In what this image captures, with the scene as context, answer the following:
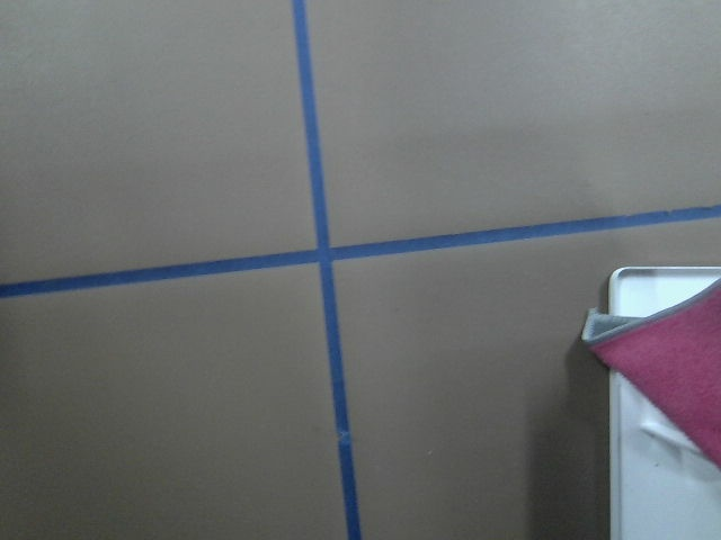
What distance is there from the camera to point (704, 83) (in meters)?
0.408

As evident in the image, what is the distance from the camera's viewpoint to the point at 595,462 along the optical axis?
397 millimetres

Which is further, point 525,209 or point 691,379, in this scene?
point 525,209

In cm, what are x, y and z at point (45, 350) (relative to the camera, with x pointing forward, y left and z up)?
(38.0, 22.9, -5.6)

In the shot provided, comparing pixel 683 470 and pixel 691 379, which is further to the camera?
pixel 683 470

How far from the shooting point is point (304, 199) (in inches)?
15.43

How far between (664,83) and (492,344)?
0.244 metres

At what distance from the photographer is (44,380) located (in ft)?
1.247

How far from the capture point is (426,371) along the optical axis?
393mm

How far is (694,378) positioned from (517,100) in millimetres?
229

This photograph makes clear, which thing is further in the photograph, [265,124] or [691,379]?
[265,124]

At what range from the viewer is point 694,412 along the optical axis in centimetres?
31.3

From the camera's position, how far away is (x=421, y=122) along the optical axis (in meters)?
0.397

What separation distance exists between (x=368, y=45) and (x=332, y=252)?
0.523 feet

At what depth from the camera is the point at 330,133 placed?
394mm

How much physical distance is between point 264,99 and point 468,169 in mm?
162

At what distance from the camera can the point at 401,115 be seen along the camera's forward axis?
39.7 cm

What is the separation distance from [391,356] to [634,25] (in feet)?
1.047

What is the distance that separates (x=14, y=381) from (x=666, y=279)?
0.493 meters

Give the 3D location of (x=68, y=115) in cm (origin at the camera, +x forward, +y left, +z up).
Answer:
(38.5, 21.6, 11.6)

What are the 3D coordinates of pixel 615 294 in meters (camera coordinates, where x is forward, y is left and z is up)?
(0.398, -0.193, -0.016)
